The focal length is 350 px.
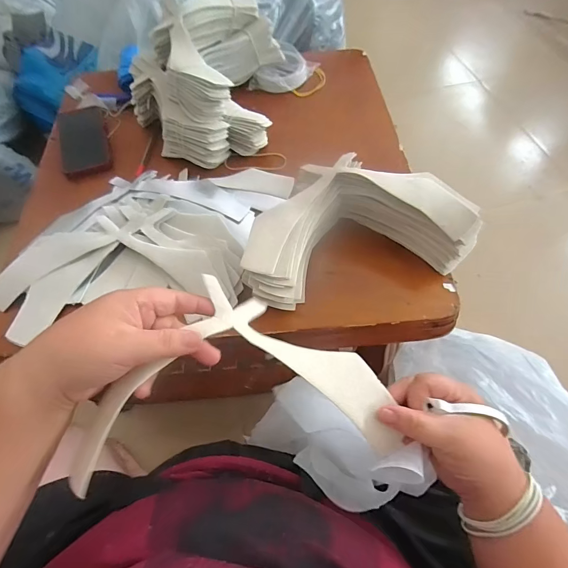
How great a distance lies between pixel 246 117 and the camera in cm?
54.4

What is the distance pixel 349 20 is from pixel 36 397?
2.425m

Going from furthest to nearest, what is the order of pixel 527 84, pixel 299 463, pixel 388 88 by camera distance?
pixel 388 88, pixel 527 84, pixel 299 463

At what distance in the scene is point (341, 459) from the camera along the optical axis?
15.52 inches

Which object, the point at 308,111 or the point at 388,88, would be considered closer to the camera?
the point at 308,111

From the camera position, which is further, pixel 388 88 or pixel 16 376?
pixel 388 88

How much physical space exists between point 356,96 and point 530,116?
60.40 inches

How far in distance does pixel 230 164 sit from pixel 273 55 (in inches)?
9.68

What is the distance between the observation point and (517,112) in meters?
1.754

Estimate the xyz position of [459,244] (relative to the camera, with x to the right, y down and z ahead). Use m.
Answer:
(0.216, -0.049, 0.444)

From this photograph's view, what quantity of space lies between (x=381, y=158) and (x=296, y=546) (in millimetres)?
541

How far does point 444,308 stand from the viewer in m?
0.465

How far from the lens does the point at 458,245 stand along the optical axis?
1.491 ft

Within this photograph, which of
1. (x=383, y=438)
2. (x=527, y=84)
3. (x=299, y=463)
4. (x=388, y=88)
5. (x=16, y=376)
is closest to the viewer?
(x=16, y=376)

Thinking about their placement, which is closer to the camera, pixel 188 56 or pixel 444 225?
pixel 444 225

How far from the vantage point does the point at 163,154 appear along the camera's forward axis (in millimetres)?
589

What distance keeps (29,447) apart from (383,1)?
244.5 cm

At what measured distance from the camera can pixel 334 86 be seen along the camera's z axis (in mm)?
687

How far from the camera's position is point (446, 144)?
1453 mm

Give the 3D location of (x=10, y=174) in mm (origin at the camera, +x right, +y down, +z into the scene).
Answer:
(-744, -298, 931)

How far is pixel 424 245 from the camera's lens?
0.482 metres

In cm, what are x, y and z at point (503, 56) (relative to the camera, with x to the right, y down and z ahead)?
(106.3, -110.6, 173.9)

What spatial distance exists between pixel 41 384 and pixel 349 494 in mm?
306
